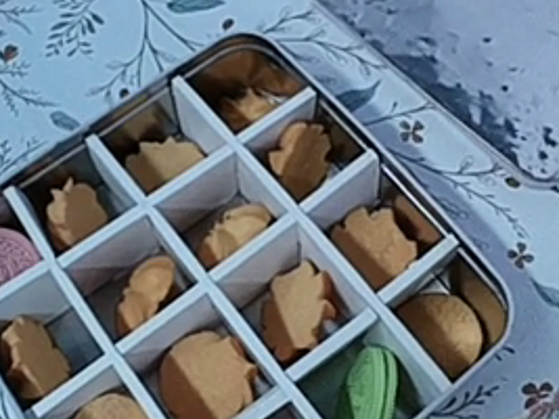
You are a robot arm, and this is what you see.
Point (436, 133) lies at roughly 14.2 in from the camera.
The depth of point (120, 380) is 10.7 in.
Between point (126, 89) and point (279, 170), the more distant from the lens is point (126, 89).
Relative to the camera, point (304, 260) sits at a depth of 11.8 in.
